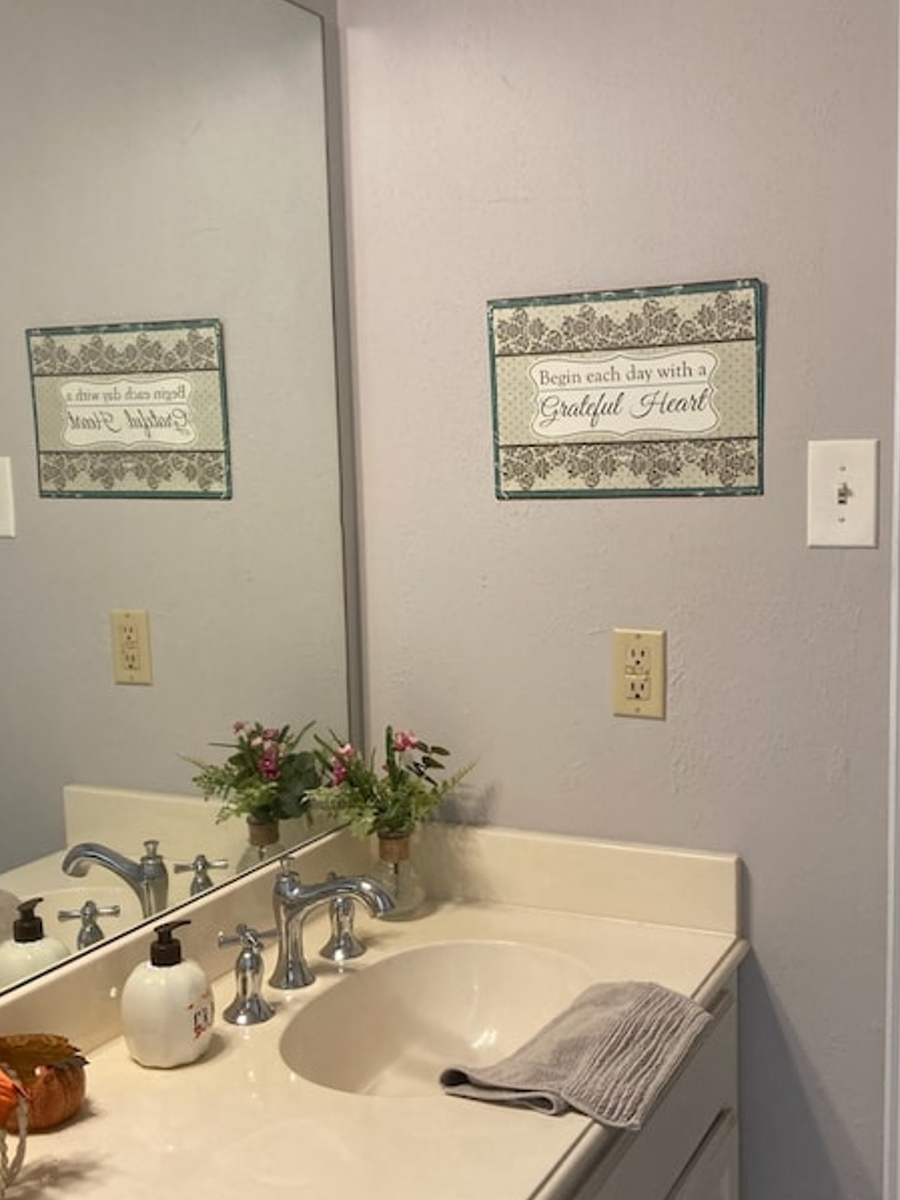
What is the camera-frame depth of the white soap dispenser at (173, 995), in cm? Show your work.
Edge pixels: (164, 922), (172, 1070)
Physical size parallel to the image plane ~ 14.8 cm
Size in the image = sqrt((172 - 164)**2 + (1070 - 922)**2) = 148 px
Focal length ~ 1420 px
Distance = focal length * physical size / size in the image = 1420 * 14.8 / 148 = 142.0 cm
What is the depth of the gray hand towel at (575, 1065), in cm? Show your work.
Edge pixels: (439, 1082), (710, 1014)
Physical size parallel to the image plane ~ 27.8 cm
Size in the image = sqrt((710 - 439)**2 + (1082 - 1014)**2) = 279 px
Distance = focal length * physical size / size in the image = 1420 * 27.8 / 279 = 141.5 cm
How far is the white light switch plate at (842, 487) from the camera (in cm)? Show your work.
Edge pixels: (841, 439), (841, 550)
Physical size parallel to the image plane ~ 13.2 cm
Size in the image = 550 - 439 = 111 px
Distance = focal length * physical size / size in the image = 1420 * 13.2 / 111 = 168.9 cm
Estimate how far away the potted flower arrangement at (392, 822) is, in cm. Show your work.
Edge pixels: (390, 726), (390, 918)
Physical size parallel to the image plane ~ 25.5 cm
Size in the image = 918 - 726 = 192 px
Distance = focal length * physical size / size in the image = 1420 * 25.5 / 192 = 188.6 cm
